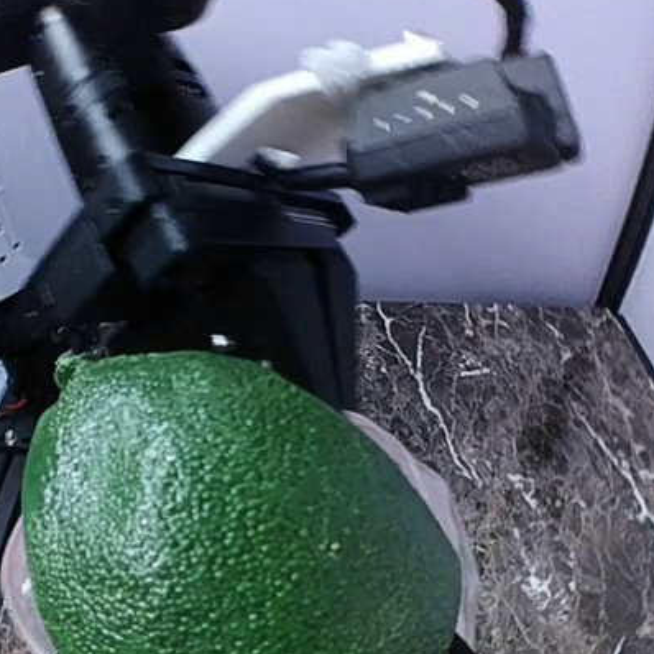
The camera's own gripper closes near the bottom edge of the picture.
The distance from the camera to the fruit at (240, 557) is 6.6 cm.
The left-right offset of the fruit at (240, 557) with respect to the end effector is 0.3 cm left.
